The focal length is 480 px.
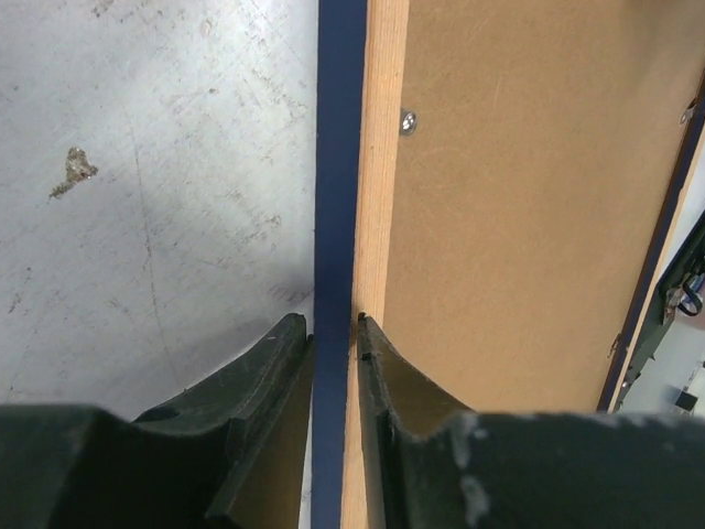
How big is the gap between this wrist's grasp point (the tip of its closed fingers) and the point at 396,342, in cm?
4.5

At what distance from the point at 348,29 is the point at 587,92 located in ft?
0.481

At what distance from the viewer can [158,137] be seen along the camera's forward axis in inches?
4.33

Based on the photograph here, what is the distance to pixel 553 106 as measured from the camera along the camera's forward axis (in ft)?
0.668

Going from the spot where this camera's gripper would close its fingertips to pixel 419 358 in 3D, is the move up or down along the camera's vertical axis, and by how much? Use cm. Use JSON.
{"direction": "down", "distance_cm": 2.1}

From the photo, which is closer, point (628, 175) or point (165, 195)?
point (165, 195)

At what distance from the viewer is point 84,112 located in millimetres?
98

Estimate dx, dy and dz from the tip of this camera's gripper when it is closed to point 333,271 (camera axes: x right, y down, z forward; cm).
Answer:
(0.1, -1.7, 0.1)

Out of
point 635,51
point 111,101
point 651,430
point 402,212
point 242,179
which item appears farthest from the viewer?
point 635,51

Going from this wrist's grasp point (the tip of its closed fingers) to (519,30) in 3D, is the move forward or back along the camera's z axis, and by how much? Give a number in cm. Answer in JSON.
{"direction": "forward", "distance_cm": 2.1}

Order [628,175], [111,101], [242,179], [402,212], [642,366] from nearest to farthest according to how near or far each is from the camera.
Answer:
[111,101] → [242,179] → [402,212] → [628,175] → [642,366]

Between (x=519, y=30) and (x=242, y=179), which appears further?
(x=519, y=30)

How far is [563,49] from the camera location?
19.3cm

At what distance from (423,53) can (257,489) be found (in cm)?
12.7

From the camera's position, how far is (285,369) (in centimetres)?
10.1

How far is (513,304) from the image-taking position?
0.245 m

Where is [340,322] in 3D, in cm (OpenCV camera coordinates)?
(-0.4, 1.9, 15.5)

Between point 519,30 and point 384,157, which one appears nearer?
point 384,157

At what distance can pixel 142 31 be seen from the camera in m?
0.100

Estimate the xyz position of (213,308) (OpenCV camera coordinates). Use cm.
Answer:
(-4.0, 1.2, 13.5)

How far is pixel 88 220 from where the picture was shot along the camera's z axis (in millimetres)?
106

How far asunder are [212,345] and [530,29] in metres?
0.156

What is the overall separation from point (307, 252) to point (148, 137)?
0.060m

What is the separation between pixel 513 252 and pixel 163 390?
164 mm

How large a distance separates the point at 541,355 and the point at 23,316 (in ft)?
0.906

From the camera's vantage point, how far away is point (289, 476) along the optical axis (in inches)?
4.06

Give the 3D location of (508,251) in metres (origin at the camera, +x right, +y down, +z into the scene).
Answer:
(0.072, -0.006, 0.220)
